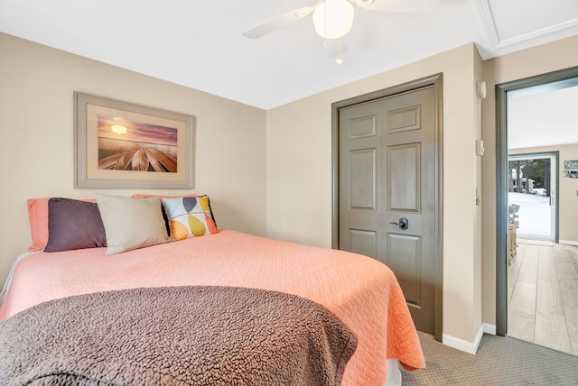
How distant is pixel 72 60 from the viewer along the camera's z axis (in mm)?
2020

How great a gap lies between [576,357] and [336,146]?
8.02ft

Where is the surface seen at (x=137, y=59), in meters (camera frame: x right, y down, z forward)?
(-1.28, -1.13, 2.15)

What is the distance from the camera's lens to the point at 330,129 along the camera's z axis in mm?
2771

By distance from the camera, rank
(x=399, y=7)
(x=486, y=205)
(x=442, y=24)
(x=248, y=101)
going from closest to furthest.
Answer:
1. (x=399, y=7)
2. (x=442, y=24)
3. (x=486, y=205)
4. (x=248, y=101)

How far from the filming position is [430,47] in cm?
196

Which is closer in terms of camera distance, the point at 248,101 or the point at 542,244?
the point at 248,101

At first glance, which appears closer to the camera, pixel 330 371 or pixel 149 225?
pixel 330 371

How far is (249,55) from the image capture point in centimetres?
212

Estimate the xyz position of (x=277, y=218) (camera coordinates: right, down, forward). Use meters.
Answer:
(-0.15, 0.34, 3.37)

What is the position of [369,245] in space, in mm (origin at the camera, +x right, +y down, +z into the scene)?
(796, 520, 2494)

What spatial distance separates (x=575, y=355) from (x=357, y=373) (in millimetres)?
1974

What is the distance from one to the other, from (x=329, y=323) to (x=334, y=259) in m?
0.62

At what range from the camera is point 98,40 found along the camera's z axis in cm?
187

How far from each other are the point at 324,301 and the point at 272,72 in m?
2.16

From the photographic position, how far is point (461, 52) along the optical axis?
192cm

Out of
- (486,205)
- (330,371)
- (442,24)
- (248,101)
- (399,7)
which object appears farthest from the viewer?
(248,101)

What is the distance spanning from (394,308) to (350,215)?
131 centimetres

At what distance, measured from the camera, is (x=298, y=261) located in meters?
1.43

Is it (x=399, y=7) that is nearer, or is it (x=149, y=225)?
(x=399, y=7)

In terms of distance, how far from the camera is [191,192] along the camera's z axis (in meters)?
2.71

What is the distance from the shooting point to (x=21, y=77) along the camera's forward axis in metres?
1.82

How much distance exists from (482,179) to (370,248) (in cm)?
111
